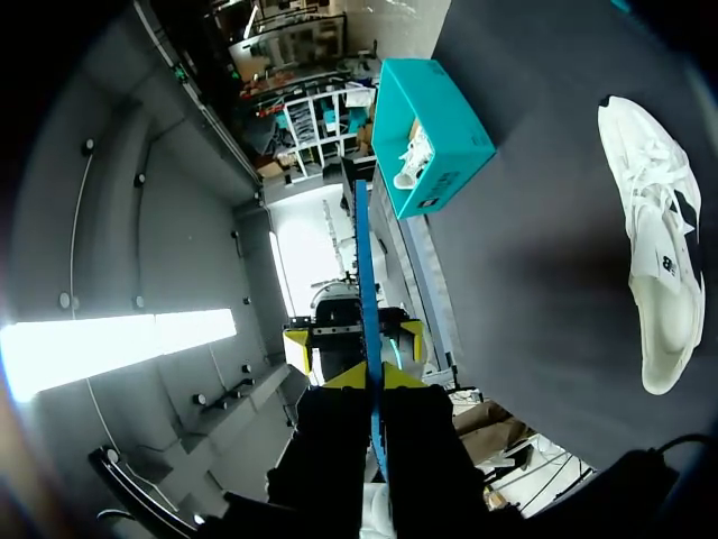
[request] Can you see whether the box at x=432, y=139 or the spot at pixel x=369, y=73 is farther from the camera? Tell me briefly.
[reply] The spot at pixel x=369, y=73 is further away.
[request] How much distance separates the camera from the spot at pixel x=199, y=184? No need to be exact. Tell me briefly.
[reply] The camera is 10 ft from the spot at pixel x=199, y=184.
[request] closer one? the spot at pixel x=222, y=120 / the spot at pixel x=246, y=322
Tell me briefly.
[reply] Should be the spot at pixel x=222, y=120.
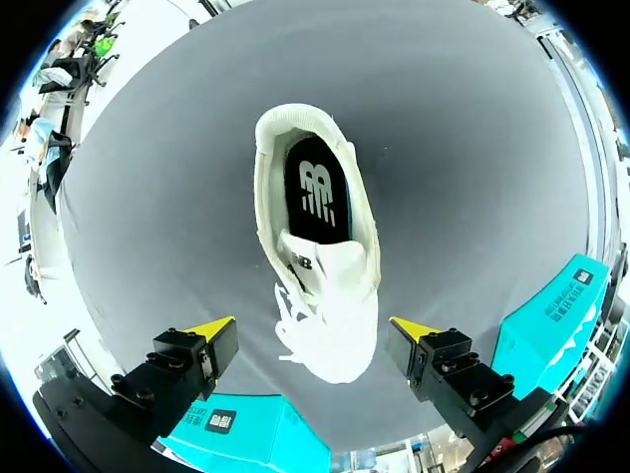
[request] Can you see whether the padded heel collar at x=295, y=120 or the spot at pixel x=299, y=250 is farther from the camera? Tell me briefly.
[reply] The spot at pixel x=299, y=250 is further away.
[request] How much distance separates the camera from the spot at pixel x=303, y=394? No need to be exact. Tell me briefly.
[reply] The camera is 1 ft from the spot at pixel x=303, y=394.
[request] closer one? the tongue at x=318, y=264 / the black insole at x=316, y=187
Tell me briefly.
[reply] Should be the tongue.
